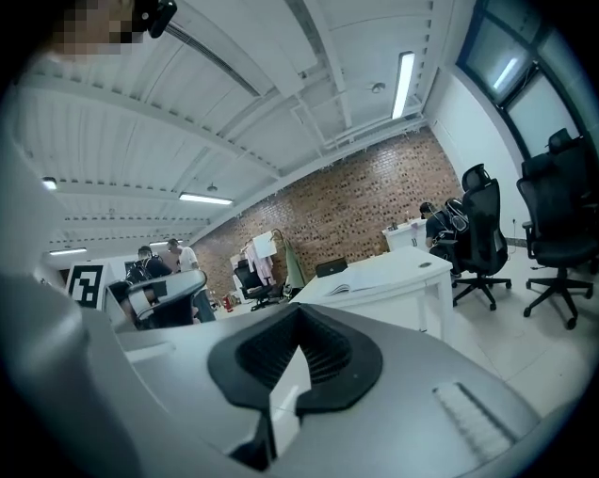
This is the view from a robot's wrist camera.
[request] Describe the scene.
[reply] A tilted fisheye view shows an office with white desks, black rolling chairs and a brick-patterned wall under a white ceiling with strip lights. A few people are in the background, and clothes hang near the wall. A grey and black gripper fills the foreground.
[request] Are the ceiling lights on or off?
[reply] The ceiling lights are on.
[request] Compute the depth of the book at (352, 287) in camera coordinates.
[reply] 0.64 m
